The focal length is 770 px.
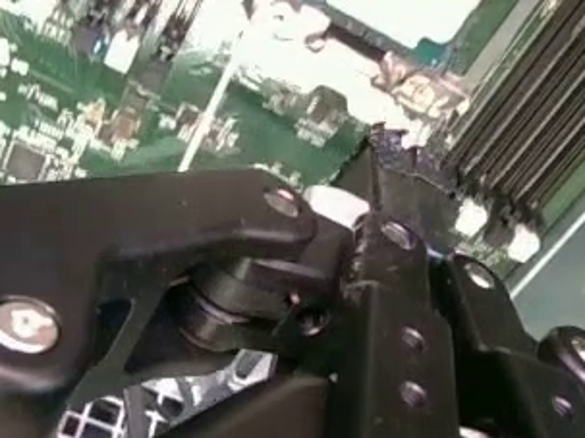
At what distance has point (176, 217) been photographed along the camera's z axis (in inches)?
3.93

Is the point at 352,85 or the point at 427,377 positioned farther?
the point at 352,85

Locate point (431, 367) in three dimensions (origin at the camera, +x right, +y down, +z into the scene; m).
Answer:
(0.016, 0.017, 0.088)

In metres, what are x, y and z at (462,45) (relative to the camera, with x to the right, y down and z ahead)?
(0.049, -0.050, 0.219)

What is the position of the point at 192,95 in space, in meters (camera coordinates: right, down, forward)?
(-0.030, -0.037, 0.235)

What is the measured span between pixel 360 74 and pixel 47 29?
0.09 m

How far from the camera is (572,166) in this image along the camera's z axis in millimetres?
236

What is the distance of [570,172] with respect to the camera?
0.24m

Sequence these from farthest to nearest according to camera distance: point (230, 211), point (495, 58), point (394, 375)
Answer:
1. point (495, 58)
2. point (230, 211)
3. point (394, 375)

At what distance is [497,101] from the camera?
0.23 m

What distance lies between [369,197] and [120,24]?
0.338ft

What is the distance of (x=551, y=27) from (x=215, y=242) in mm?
150

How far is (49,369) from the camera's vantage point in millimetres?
69

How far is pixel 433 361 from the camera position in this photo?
0.294 ft

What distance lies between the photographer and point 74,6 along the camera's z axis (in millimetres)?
212

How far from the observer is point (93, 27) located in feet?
0.68

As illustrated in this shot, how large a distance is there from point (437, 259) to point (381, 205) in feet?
0.06

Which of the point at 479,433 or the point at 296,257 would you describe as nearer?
the point at 479,433

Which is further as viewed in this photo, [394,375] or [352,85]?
[352,85]

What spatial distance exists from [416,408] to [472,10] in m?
0.15

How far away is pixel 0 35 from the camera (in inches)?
9.00

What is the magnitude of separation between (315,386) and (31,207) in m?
0.04

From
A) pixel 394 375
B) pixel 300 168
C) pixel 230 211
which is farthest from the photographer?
pixel 300 168
